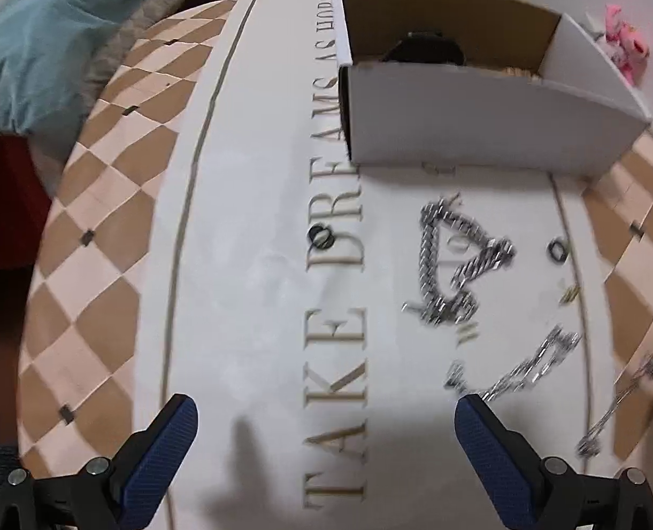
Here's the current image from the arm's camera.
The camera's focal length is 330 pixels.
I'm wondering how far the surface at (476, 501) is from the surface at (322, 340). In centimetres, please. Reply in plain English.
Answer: The surface at (476, 501) lies at a distance from the surface at (322, 340) of about 11.1 centimetres.
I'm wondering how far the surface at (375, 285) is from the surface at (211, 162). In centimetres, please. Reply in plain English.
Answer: The surface at (375, 285) lies at a distance from the surface at (211, 162) of about 12.7 centimetres.
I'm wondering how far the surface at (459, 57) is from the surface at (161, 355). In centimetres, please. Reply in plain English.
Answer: The surface at (459, 57) lies at a distance from the surface at (161, 355) of about 27.0 centimetres.
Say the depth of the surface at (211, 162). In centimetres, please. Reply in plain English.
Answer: The estimated depth of the surface at (211, 162) from the camera is 19.2 centimetres.
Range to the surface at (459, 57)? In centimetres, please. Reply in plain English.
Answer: The surface at (459, 57) lies at roughly 18.8 centimetres from the camera.
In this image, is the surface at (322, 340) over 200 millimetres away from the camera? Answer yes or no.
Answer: No
